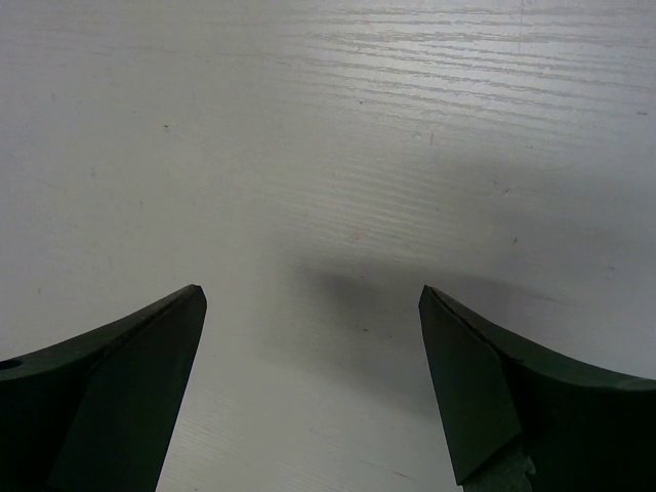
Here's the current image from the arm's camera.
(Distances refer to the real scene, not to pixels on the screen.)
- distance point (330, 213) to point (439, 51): 9.1 centimetres
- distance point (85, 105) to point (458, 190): 23.1 centimetres
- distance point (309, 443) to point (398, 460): 5.9 centimetres
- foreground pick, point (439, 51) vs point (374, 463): point (439, 51)
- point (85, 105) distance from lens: 24.9 centimetres
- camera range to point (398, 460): 24.1 centimetres
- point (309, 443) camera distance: 26.1 centimetres
